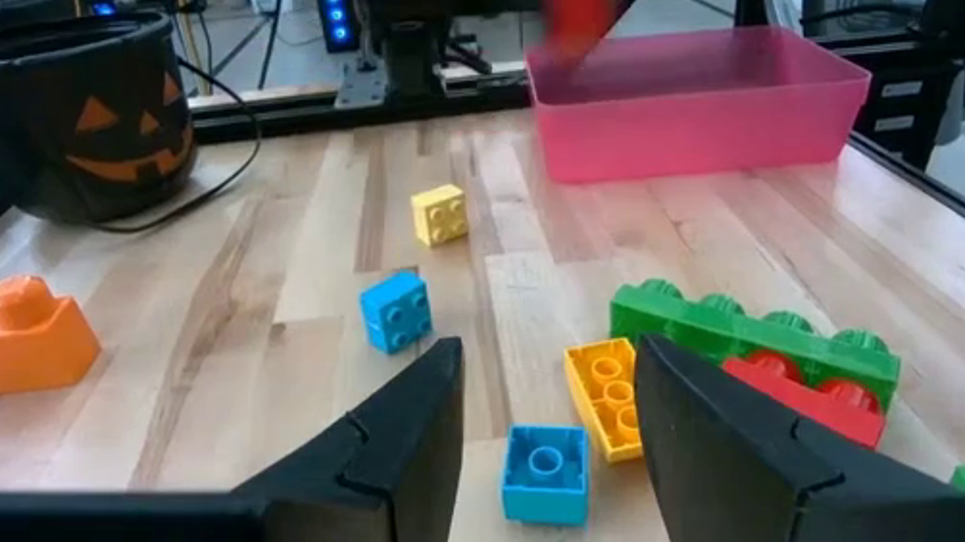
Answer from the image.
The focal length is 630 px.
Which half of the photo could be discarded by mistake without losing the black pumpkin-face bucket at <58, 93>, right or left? Right.
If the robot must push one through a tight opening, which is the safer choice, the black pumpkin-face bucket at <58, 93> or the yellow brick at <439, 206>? The yellow brick.
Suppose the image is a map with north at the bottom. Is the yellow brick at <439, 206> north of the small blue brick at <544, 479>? No.
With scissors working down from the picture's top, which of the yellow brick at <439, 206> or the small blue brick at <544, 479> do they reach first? The yellow brick.
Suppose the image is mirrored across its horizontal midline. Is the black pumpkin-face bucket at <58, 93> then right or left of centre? Left.
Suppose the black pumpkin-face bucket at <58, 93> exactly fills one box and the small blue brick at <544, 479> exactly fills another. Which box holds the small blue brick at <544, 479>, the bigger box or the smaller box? The smaller box.
